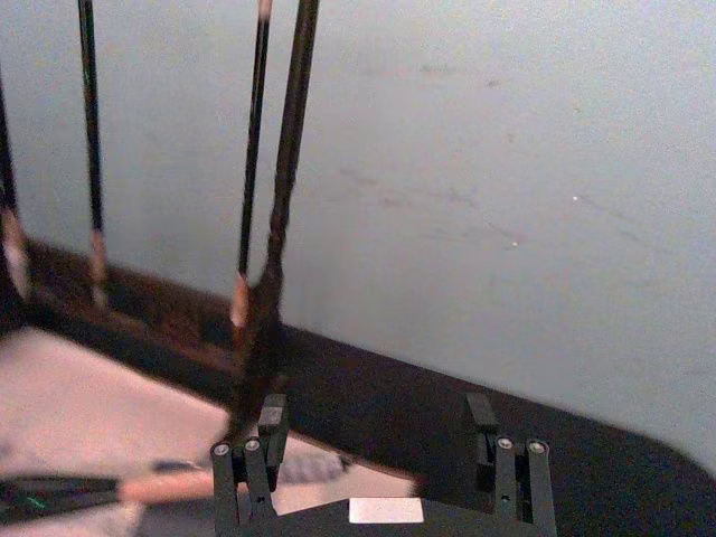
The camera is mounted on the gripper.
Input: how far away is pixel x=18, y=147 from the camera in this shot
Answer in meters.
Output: 0.549
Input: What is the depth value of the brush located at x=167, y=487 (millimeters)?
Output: 235
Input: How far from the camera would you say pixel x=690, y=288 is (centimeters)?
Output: 37.4
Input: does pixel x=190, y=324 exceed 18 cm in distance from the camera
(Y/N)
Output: Y.
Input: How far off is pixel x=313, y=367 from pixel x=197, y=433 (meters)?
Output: 0.134
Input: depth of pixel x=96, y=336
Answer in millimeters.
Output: 424
